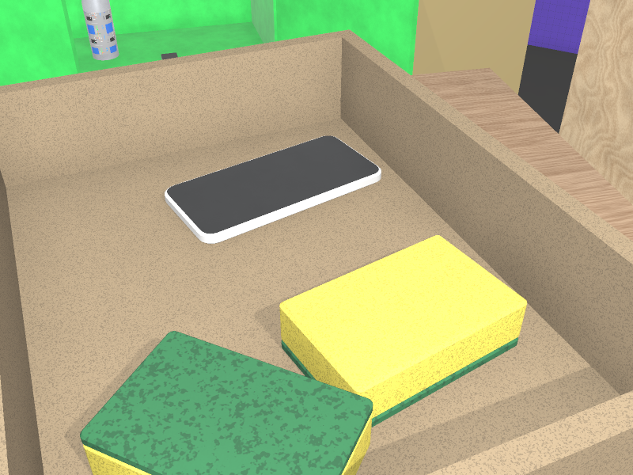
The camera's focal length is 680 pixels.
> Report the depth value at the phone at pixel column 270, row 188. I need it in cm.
48.8
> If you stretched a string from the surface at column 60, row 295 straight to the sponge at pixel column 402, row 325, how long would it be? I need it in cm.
20.8
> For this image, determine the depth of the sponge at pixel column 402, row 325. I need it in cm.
34.0
